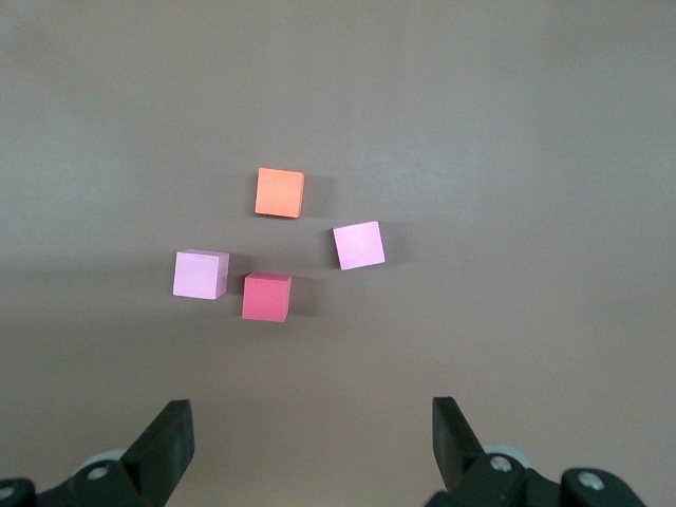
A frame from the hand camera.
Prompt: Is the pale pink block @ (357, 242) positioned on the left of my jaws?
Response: no

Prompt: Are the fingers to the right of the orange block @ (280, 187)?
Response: yes

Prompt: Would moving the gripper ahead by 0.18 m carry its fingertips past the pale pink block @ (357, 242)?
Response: no

